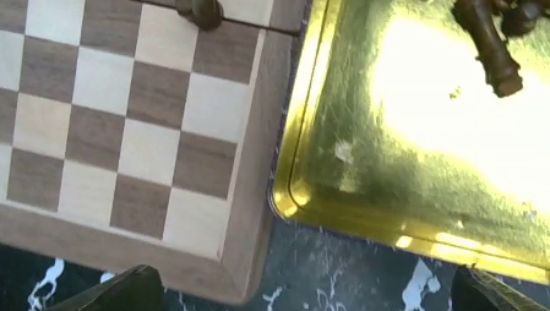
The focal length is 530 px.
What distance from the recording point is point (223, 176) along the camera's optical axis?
280 mm

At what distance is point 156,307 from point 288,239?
15.6 cm

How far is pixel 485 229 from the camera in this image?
27.2 cm

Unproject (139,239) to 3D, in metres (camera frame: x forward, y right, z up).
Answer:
(0.292, -0.073, -0.046)

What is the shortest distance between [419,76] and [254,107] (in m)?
0.09

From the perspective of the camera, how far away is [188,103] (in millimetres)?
282

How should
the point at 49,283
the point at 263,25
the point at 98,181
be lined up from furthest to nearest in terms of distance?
the point at 49,283, the point at 98,181, the point at 263,25

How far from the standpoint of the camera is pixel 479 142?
271 mm

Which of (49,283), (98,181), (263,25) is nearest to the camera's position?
(263,25)

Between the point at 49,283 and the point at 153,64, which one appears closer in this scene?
the point at 153,64

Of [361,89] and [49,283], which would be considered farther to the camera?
[49,283]

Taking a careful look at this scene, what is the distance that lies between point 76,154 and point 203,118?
0.07 meters

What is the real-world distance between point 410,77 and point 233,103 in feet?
0.30

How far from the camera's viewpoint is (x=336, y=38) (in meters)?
0.28

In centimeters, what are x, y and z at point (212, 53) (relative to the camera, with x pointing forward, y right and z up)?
(27.8, -3.0, 5.0)

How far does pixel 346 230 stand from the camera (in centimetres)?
24.2

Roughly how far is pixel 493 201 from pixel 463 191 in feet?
0.05

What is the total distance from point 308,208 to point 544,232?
12.6cm

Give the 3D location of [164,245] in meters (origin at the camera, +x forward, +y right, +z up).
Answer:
(0.289, -0.059, -0.049)

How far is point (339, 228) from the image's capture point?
242mm

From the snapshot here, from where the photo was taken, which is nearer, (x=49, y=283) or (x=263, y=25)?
(x=263, y=25)

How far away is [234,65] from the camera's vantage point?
10.86 inches

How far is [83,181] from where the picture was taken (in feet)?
0.97
